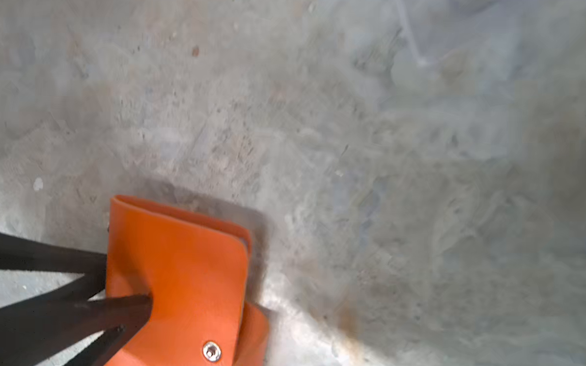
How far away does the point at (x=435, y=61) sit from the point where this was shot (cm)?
12
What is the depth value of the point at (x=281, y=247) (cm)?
14
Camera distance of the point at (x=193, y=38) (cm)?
14
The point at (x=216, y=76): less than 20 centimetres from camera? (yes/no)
Yes.
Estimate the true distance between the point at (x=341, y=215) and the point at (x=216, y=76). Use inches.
3
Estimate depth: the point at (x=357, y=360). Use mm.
130
